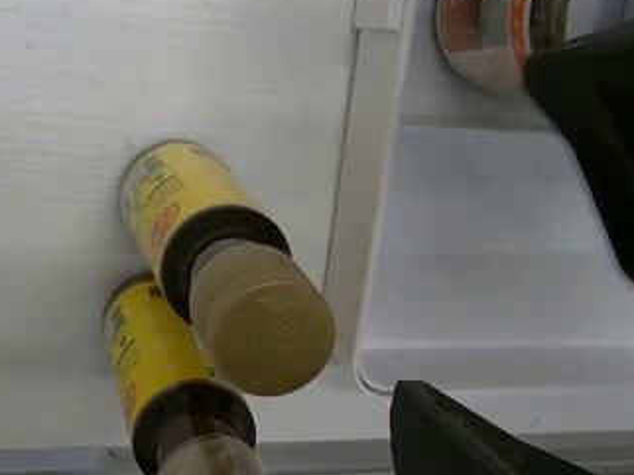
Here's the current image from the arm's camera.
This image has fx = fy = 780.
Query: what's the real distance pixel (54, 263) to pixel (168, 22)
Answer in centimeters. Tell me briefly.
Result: Measured point to point, pixel (54, 263) and pixel (168, 22) are 10.2 cm apart.
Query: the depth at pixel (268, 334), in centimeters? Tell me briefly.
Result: Along the camera's viewing axis, pixel (268, 334) is 16.6 cm out.
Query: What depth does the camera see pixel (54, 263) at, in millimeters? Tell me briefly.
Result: Seen from the camera, pixel (54, 263) lies at a depth of 297 mm.
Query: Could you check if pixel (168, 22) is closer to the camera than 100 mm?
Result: Nope
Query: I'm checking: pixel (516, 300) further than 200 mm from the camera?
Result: Yep
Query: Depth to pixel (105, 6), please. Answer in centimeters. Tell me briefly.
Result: The estimated depth of pixel (105, 6) from the camera is 27.9 cm.
